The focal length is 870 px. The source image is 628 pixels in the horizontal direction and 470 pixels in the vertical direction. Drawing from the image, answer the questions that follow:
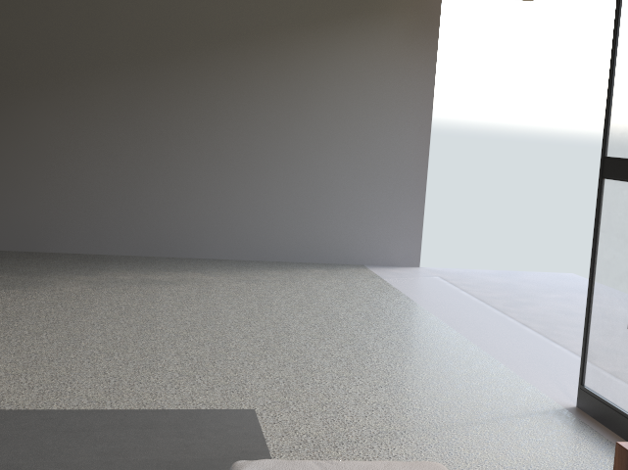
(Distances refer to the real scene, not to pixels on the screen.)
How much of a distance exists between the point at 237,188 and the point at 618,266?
2.98 m

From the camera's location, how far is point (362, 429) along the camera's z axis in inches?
129

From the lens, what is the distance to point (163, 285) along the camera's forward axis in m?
5.79

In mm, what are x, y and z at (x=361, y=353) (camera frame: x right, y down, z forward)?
(237, 594, 4367)

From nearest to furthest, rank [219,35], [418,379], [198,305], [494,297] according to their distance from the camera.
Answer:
1. [418,379]
2. [198,305]
3. [494,297]
4. [219,35]

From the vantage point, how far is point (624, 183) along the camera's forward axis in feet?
19.0

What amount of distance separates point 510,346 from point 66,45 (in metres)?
4.03

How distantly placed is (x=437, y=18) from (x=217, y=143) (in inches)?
82.2

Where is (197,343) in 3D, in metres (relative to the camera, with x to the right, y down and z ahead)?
(-0.57, 0.53, 4.37)

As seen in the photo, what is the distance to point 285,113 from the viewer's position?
22.8ft

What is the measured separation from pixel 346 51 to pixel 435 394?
389 centimetres

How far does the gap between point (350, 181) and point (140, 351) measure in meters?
3.32

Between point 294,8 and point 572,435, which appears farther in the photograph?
point 294,8

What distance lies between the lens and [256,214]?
703 cm

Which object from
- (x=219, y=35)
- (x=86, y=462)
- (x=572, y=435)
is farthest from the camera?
(x=219, y=35)

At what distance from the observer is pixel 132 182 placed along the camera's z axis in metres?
6.82

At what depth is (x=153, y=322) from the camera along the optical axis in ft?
15.6

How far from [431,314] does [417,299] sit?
49 cm

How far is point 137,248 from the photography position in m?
6.90

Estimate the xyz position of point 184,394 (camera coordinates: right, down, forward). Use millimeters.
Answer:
(-518, 639, 3564)

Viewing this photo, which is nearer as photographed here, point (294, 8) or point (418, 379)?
point (418, 379)

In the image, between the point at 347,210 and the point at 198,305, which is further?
the point at 347,210

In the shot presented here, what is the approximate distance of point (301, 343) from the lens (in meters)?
4.50
